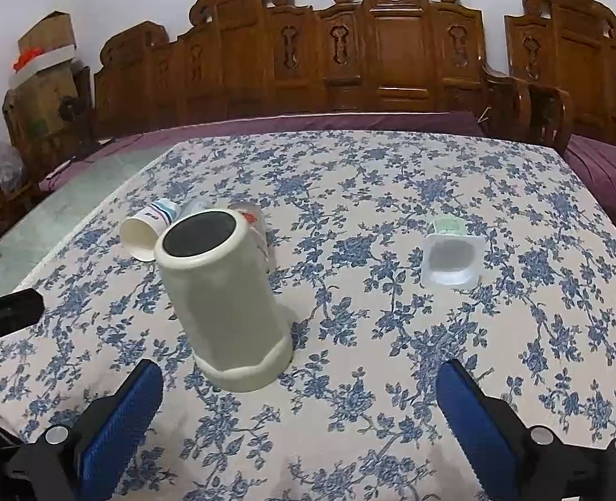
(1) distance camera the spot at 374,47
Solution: about 119.0 centimeters
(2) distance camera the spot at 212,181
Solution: about 62.7 centimeters
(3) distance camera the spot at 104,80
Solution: about 161.0 centimeters
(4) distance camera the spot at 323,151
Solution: about 67.1 centimeters
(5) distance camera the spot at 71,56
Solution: about 150.0 centimeters
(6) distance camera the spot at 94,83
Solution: about 165.3 centimeters
